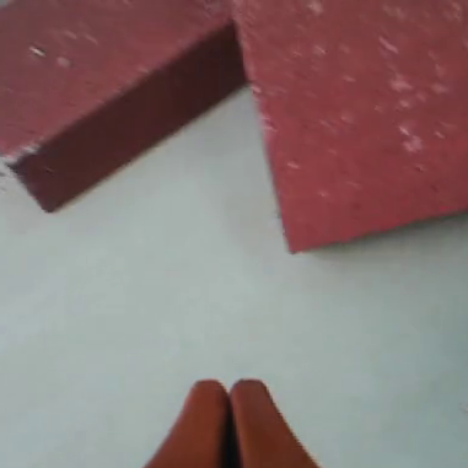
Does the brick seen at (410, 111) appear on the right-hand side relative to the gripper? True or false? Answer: True.
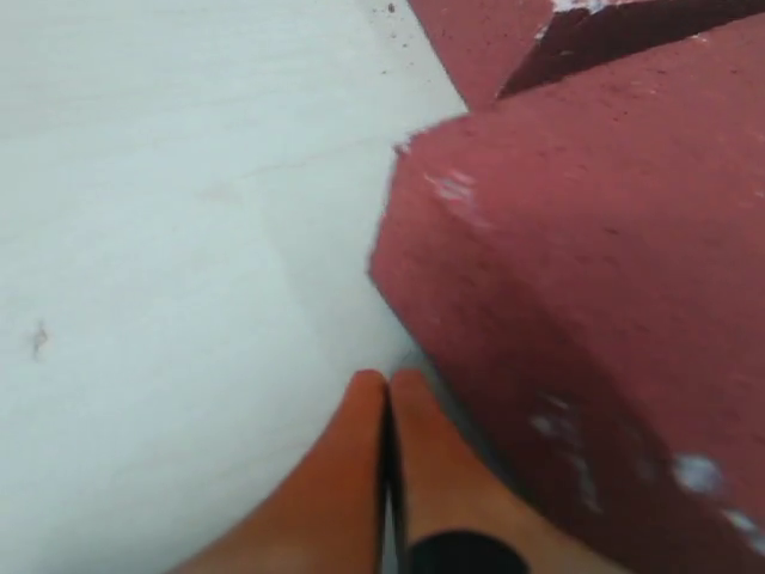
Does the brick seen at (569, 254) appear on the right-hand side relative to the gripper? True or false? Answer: True.
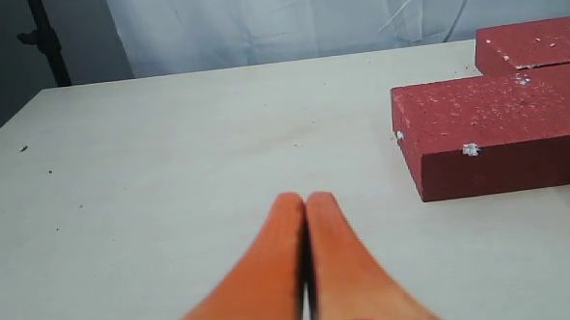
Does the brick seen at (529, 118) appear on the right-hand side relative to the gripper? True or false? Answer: True.
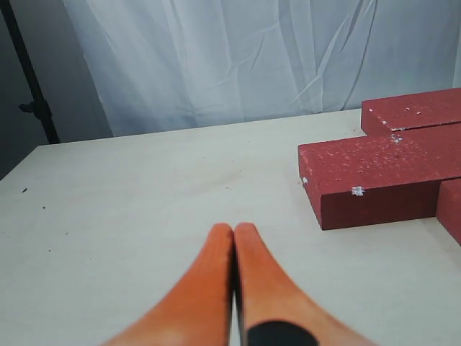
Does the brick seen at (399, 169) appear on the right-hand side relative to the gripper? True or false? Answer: True.
